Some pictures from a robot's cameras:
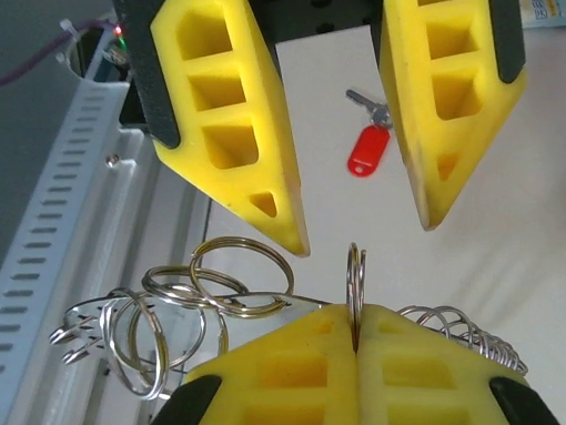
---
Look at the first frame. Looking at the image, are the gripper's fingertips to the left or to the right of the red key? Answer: Left
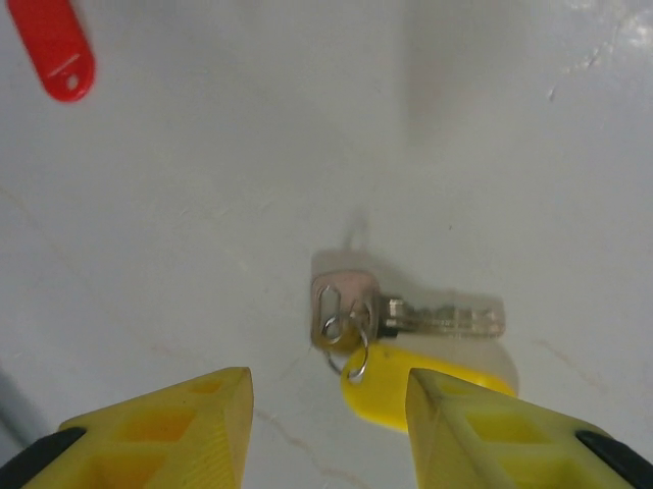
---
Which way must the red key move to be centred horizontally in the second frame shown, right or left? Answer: Right
